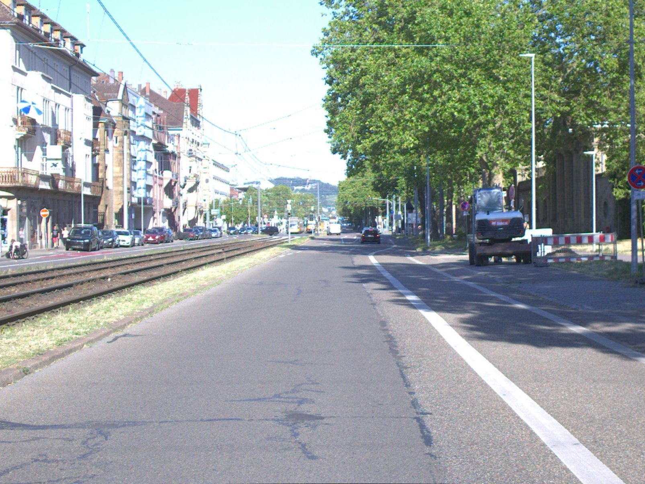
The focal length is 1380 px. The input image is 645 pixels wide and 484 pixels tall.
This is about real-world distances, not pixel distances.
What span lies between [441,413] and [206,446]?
8.44 feet

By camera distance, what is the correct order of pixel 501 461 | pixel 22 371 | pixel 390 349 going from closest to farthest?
pixel 501 461, pixel 22 371, pixel 390 349

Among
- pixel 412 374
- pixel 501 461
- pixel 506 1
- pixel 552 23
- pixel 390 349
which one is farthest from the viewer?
pixel 552 23

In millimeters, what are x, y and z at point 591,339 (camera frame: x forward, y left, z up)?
(19210, -3751, -1349)

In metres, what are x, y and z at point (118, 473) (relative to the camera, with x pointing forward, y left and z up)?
(8.51, 1.25, -1.42)

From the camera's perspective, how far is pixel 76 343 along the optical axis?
53.5 ft

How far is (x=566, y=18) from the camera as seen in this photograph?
214 feet

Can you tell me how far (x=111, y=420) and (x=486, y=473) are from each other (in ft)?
11.7

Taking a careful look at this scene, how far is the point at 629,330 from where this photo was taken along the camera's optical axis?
20.4m

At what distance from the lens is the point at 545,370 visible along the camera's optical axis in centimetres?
1483

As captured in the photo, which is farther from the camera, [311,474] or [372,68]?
[372,68]

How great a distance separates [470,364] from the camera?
1522 centimetres

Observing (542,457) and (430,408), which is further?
(430,408)

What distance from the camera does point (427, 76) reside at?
62.0m

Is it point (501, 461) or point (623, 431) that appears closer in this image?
point (501, 461)

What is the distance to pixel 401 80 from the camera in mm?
61071

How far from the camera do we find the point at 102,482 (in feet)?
26.7

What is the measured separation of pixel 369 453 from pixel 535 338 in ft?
33.9

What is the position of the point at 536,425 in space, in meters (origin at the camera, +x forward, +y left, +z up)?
(10.57, -1.64, -1.40)

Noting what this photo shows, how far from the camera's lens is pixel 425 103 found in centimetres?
6189

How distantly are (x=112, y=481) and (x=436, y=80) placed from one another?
181 feet

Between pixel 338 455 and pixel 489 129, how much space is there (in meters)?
63.4

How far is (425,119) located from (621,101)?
29.7 feet
